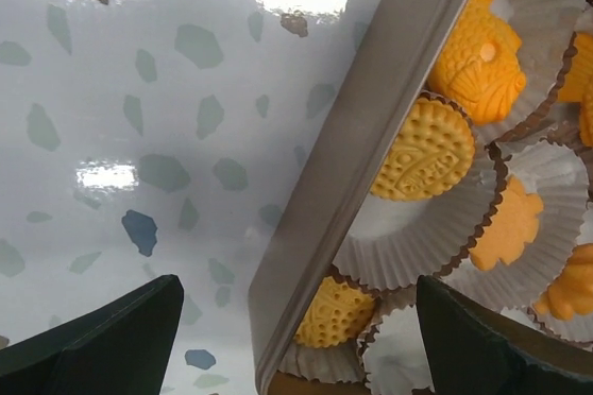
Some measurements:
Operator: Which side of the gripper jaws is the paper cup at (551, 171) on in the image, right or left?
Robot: Right
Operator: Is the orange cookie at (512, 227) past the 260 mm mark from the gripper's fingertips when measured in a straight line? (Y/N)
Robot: N
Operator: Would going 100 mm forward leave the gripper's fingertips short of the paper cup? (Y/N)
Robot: N
